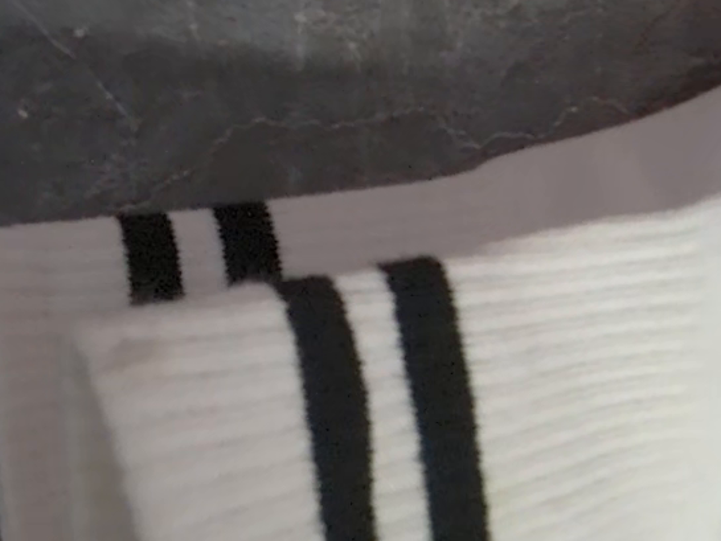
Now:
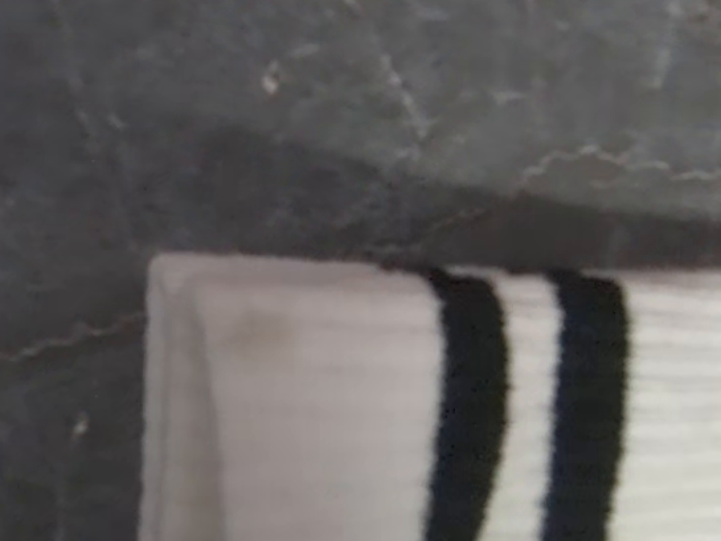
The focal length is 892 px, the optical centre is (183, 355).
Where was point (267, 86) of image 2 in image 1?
[21, 115]
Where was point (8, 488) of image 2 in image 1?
out of view
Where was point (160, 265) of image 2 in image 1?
out of view
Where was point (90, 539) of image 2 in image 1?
out of view
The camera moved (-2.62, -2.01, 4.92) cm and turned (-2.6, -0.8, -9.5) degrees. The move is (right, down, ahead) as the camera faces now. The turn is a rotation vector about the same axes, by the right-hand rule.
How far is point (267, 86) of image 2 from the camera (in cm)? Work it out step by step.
Match in image 1: (21, 115)
Lens distortion: small, but non-square pixels can throw off triangulation
Depth: about 9.4 cm
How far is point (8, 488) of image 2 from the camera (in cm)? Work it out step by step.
Match in image 1: out of view, so can't triangulate
Depth: about 9.3 cm
